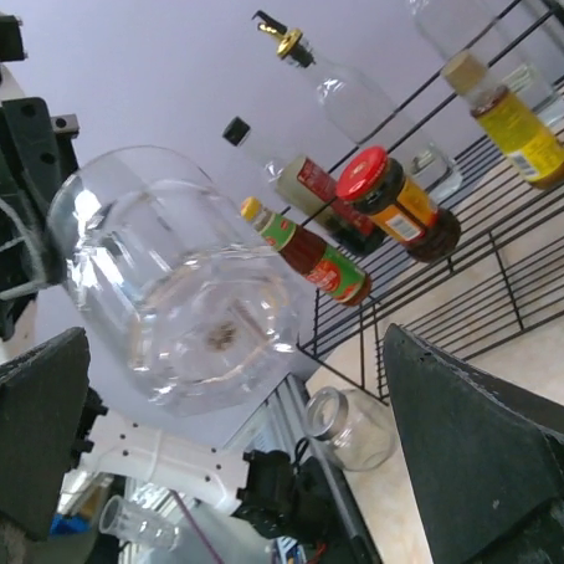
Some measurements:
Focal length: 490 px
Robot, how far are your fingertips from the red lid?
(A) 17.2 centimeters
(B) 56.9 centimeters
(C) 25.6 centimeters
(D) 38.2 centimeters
D
